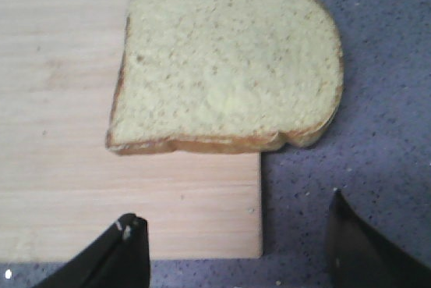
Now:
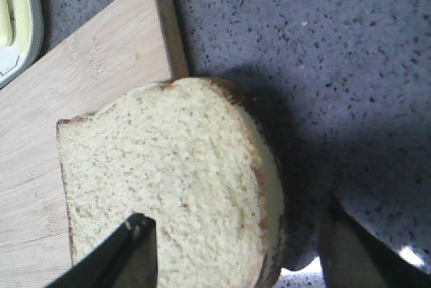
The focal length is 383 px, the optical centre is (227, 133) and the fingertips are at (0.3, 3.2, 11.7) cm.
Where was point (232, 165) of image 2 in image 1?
[321, 51]
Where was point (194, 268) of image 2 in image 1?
[271, 112]
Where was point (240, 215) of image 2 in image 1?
[320, 82]
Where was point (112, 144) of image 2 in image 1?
[204, 15]
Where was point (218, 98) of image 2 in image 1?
[321, 9]
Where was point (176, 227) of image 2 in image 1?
[260, 83]
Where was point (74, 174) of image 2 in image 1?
[145, 29]
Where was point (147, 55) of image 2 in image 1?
out of view
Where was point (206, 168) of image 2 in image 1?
[298, 49]
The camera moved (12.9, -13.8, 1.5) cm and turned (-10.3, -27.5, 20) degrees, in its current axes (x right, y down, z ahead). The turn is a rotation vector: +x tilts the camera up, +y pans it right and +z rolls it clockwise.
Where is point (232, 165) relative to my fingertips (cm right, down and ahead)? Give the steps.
In image 1: (321, 51)
Lens distortion: small
Without the rotation = (321, 51) rotated by (10.3, 27.5, -20) degrees = (510, -136)
Disparity in y = -136 - 165 = -301 px
Pixels from centre = -136 - 133 = -269 px
Depth = (focal length · move down - pixels from centre · move ahead) / disparity = (383 · (-13.8) - (-269) · 1.5) / (-301) = (-5285.4 - (-403.5)) / (-301) = -4881.9 / (-301) = 16.2 cm
Right of the camera = (x - centre x) · depth / focal length = (232 - 227) · 16.2 / 383 = 0.2 cm
Down from the camera = (y - centre y) · depth / focal length = (165 - 133) · 16.2 / 383 = 1.4 cm
Offset = (right, down, depth) - fingertips = (0.2, 1.4, 16.2) - (0.3, 3.2, 11.7) = (-0.1, -1.8, 4.5) cm
Would the fingertips close on that exact spot? no
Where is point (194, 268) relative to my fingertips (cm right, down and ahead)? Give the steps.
In image 1: (271, 112)
Lens distortion: small
Without the rotation = (271, 112) rotated by (10.3, 27.5, -20) degrees = (460, -24)
Disparity in y = -24 - 268 = -292 px
Pixels from centre = -24 - 133 = -157 px
Depth = (focal length · move down - pixels from centre · move ahead) / disparity = (383 · (-13.8) - (-157) · 1.5) / (-292) = (-5285.4 - (-235.5)) / (-292) = -5049.9 / (-292) = 17.3 cm
Right of the camera = (x - centre x) · depth / focal length = (194 - 227) · 17.3 / 383 = -1.5 cm
Down from the camera = (y - centre y) · depth / focal length = (268 - 133) · 17.3 / 383 = 6.1 cm
Offset = (right, down, depth) - fingertips = (-1.5, 6.1, 17.3) - (0.3, 3.2, 11.7) = (-1.8, 2.9, 5.6) cm
Would the fingertips close on that exact spot? no
